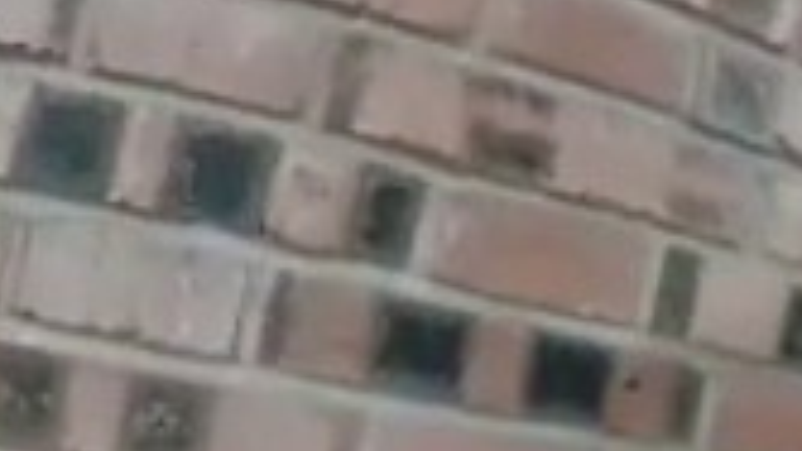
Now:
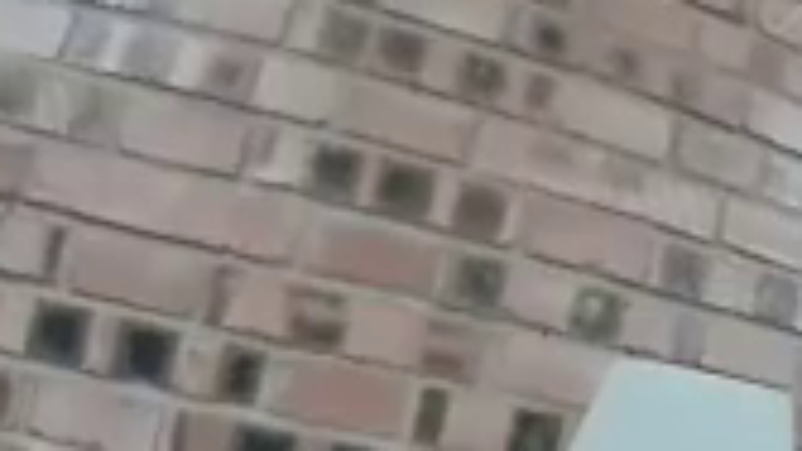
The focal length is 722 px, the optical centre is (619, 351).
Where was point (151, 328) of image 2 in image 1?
[229, 133]
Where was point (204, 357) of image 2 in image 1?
[321, 183]
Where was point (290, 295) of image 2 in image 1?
[467, 87]
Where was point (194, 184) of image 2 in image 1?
out of view
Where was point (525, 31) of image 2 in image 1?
out of view
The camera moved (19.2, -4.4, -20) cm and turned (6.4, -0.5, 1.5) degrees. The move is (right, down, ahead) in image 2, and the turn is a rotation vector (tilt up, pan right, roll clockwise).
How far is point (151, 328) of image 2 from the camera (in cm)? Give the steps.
In image 1: (229, 133)
Lens distortion: too large to triangulate
Estimated depth: about 51.7 cm
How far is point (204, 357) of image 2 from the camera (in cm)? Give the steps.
In image 1: (321, 183)
Lens distortion: too large to triangulate
Estimated depth: about 53.1 cm
